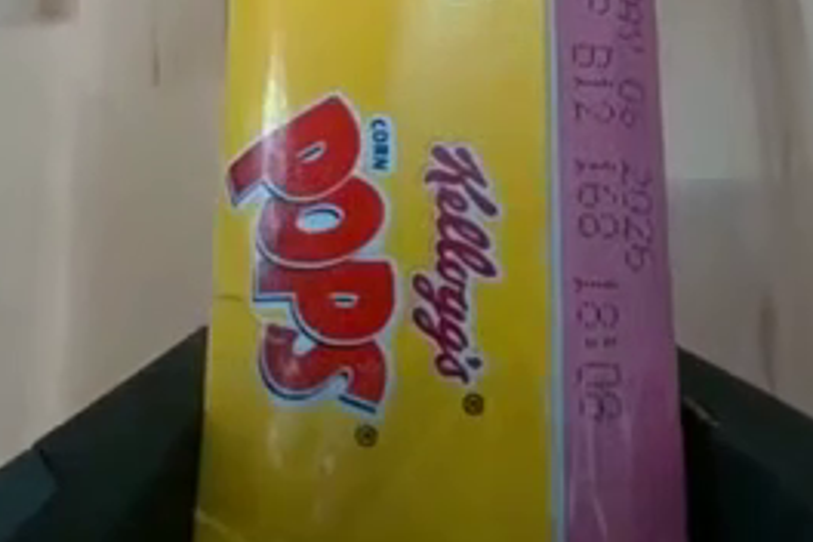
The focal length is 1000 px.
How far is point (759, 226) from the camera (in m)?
0.217
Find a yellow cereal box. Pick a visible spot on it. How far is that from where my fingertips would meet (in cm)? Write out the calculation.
Where the fingertips would meet: pixel (434, 374), depth ≈ 11.0 cm
Yellow cereal box: pixel (441, 534), depth ≈ 7.6 cm
Ahead = object depth - fingertip depth = 7.6 - 11.0 = -3.4 cm
Right of the fingertips ≈ -0.3 cm
Down from the fingertips ≈ 0.6 cm
Distance = √(ahead² + right² + down²) = √((-3.4)² + (-0.3)² + 0.6²) = 3.5 cm
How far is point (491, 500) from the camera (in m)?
0.076
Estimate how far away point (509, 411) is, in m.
0.078
